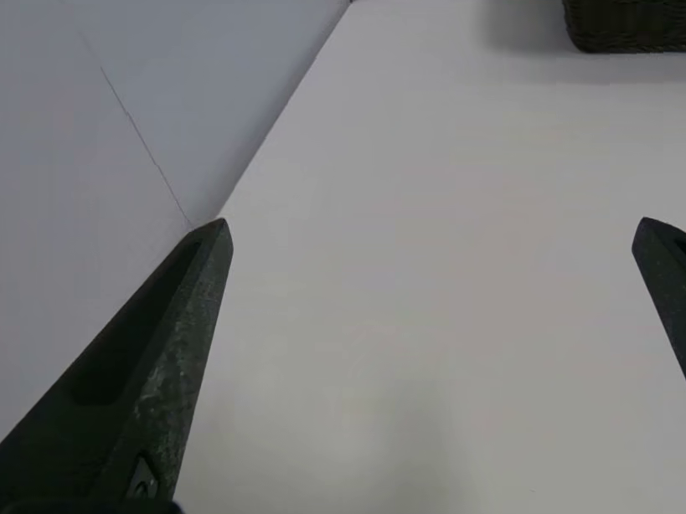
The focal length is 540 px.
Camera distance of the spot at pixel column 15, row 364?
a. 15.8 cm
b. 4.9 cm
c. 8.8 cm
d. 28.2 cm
d
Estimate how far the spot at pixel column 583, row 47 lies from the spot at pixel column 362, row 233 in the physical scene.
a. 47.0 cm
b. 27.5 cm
b
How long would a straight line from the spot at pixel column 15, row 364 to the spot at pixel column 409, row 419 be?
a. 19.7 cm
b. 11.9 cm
a
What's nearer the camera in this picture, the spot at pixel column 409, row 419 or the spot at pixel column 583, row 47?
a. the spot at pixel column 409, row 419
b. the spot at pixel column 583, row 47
a
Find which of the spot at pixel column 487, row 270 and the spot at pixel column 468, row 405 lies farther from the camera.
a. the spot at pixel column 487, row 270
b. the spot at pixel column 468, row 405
a
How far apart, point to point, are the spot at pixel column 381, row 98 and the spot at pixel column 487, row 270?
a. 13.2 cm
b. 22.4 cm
b
